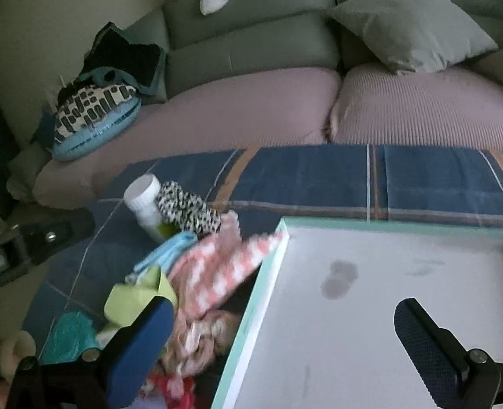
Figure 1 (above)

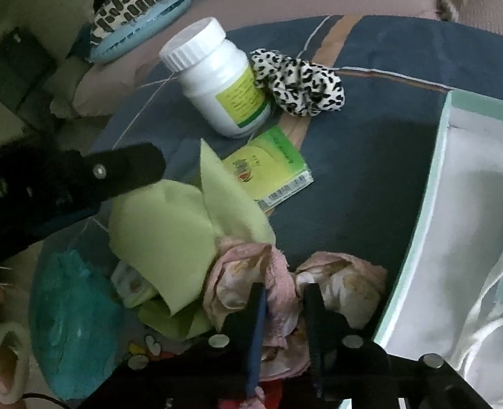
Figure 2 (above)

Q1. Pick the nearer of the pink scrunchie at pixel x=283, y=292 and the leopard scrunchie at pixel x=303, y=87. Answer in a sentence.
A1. Depth-wise, of the pink scrunchie at pixel x=283, y=292 and the leopard scrunchie at pixel x=303, y=87, the nearer is the pink scrunchie.

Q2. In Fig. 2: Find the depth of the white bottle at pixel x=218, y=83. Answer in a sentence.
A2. Measured from the camera, the white bottle at pixel x=218, y=83 is 0.179 meters away.

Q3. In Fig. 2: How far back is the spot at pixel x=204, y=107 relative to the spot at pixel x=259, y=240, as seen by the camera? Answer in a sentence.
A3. The distance from the camera to the spot at pixel x=204, y=107 exceeds that to the spot at pixel x=259, y=240 by 0.060 meters.

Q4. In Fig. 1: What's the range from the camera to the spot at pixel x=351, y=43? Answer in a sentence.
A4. The camera depth at the spot at pixel x=351, y=43 is 0.758 meters.

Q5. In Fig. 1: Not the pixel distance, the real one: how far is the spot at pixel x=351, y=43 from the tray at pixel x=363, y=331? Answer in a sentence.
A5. The estimated distance from the tray at pixel x=363, y=331 to the spot at pixel x=351, y=43 is 0.914 meters.

